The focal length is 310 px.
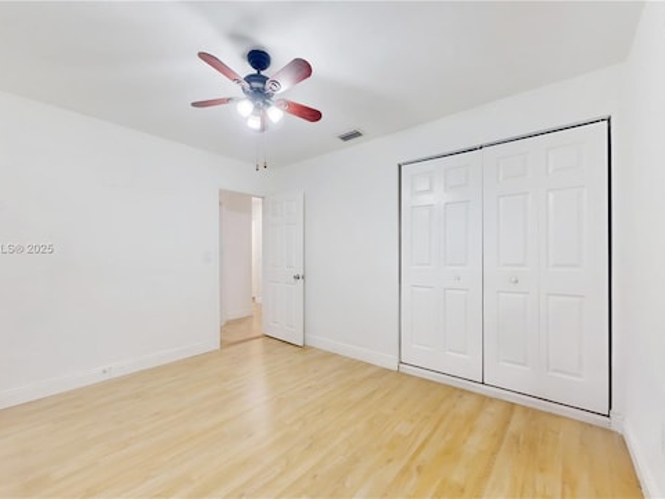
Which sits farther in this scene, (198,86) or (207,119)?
(207,119)

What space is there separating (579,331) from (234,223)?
5017 millimetres

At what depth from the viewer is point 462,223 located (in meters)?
2.86

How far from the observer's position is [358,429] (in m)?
2.17

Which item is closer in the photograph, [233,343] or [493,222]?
[493,222]

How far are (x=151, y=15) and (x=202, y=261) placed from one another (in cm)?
260

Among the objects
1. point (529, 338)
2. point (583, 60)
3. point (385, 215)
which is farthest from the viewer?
point (385, 215)

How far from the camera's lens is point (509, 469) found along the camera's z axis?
5.89 feet

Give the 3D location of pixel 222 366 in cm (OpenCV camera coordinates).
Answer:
(-120, 126, 326)

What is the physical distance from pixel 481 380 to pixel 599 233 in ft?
4.80

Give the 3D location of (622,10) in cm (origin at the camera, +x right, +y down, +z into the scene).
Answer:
(153, -126, 170)

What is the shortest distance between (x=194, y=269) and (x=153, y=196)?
3.12 feet

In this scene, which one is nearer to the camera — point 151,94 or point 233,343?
point 151,94

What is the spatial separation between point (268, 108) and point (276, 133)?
3.93 feet

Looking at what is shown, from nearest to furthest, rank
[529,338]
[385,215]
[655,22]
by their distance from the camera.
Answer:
[655,22]
[529,338]
[385,215]

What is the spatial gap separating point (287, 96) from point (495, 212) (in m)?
1.99

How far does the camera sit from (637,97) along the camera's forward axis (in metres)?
1.86

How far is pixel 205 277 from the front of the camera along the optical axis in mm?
3748

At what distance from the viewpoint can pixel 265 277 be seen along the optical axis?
4554 mm

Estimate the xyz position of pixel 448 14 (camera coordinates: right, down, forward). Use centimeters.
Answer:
(62, -127, 169)

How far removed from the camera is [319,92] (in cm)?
244

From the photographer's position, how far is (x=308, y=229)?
411cm

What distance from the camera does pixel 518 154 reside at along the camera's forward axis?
101 inches
